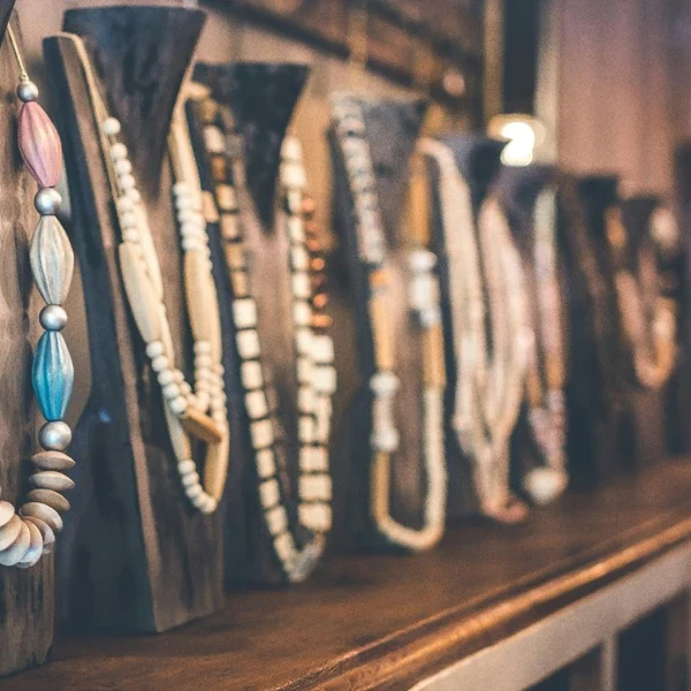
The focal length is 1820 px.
* **pixel [126, 35] depth value (mm):** 1044
* **farther one between the wooden display stand @ [123, 403] and pixel [300, 278]:** pixel [300, 278]
* **nearer to lens (the segmented bead chain @ [153, 311] / pixel [282, 365]):** segmented bead chain @ [153, 311]
* **pixel [282, 365] distance from the wooden display stand @ [123, 403] (mm):** 206
* **the hanging necklace @ [250, 347] depth (mm):** 1139
* **d(the segmented bead chain @ [153, 311], the hanging necklace @ [250, 347]) (mm):** 128
